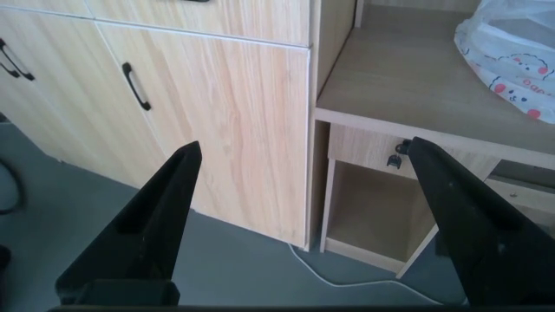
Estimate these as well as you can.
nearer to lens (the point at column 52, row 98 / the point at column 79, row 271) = the point at column 79, row 271
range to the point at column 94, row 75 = 0.639 m
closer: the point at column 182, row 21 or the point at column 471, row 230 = the point at column 471, row 230
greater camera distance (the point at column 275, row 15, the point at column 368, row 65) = the point at column 368, row 65
